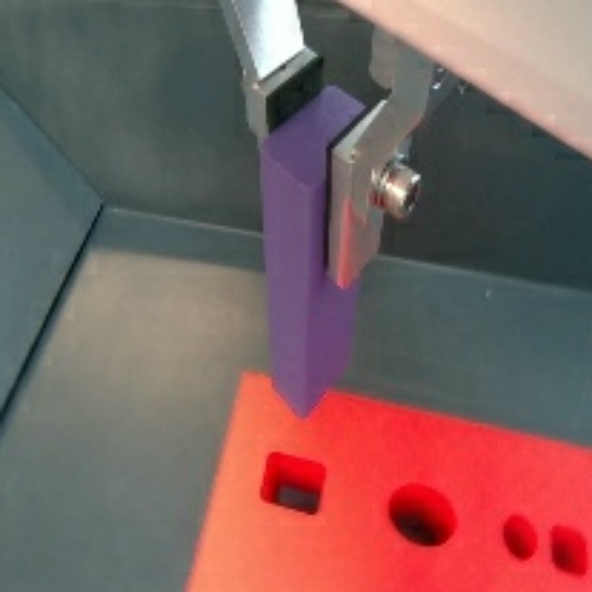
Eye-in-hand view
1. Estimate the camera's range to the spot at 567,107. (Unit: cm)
6.5
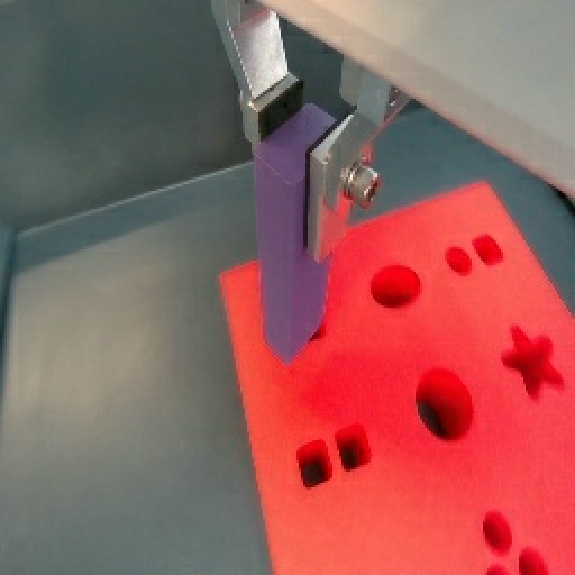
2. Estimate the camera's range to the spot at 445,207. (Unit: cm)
28.0
